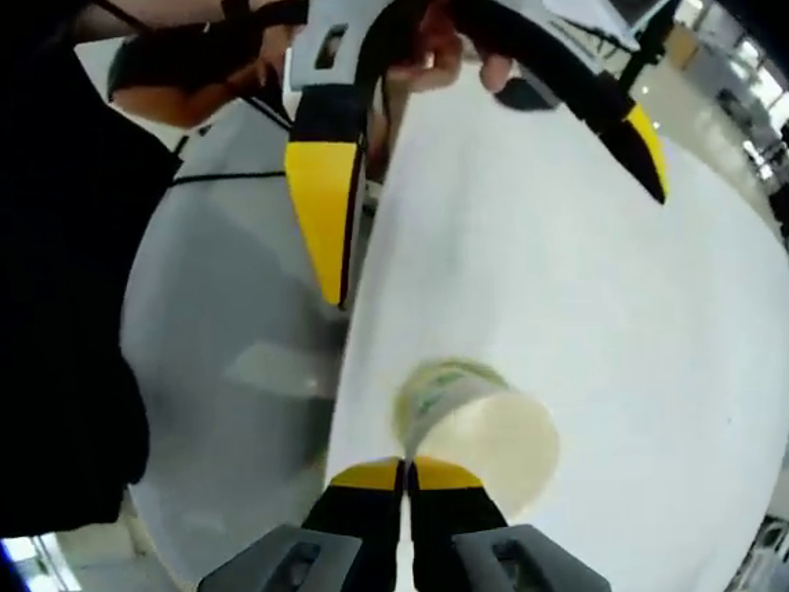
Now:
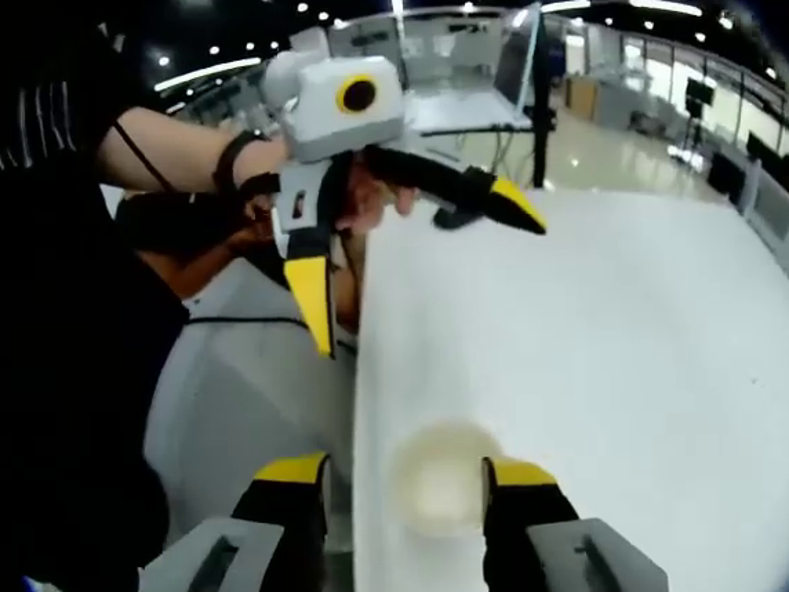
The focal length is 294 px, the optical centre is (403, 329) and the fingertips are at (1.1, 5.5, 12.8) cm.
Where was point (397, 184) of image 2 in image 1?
[492, 49]
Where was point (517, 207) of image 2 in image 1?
[648, 154]
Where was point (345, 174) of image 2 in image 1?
[417, 11]
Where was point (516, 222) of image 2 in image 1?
[634, 169]
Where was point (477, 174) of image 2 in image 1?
[613, 87]
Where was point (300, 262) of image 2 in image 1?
[310, 146]
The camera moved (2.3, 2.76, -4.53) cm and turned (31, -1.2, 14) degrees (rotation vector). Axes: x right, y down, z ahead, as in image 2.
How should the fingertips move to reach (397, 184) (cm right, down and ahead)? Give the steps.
Same point in image 1: (492, 49)
Lens distortion: too large to triangulate
Estimated depth ~ 19.5 cm
Right of the camera ~ -0.4 cm
Down from the camera ~ -10.5 cm
Offset = (right, down, depth) - fingertips = (-0.4, -10.5, 19.5) - (1.1, 5.5, 12.8) = (-1.5, -16.0, 6.7) cm
Would closing now pinch that exact spot? no
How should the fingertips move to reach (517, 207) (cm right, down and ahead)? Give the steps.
Same point in image 1: (648, 154)
Lens distortion: too large to triangulate
Estimated depth ~ 17.1 cm
Right of the camera ~ 7.5 cm
Down from the camera ~ -8.0 cm
Offset = (right, down, depth) - fingertips = (7.5, -8.0, 17.1) - (1.1, 5.5, 12.8) = (6.4, -13.5, 4.3) cm
Would closing now pinch that exact spot? no
